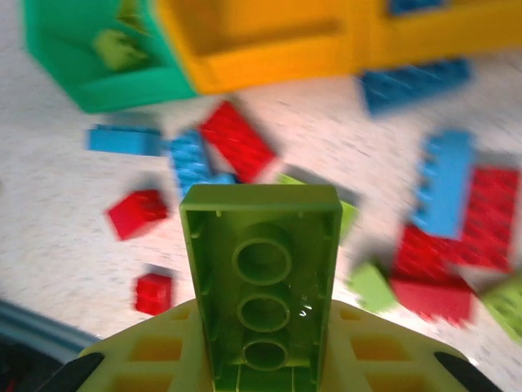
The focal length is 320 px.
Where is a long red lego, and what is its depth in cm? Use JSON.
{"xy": [225, 130], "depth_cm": 25.1}
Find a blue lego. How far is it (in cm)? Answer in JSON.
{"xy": [446, 167], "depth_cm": 19.0}
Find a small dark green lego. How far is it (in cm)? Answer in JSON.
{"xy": [262, 241], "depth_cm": 6.6}
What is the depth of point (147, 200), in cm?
28.2
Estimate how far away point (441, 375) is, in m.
0.055
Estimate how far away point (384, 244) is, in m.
0.235
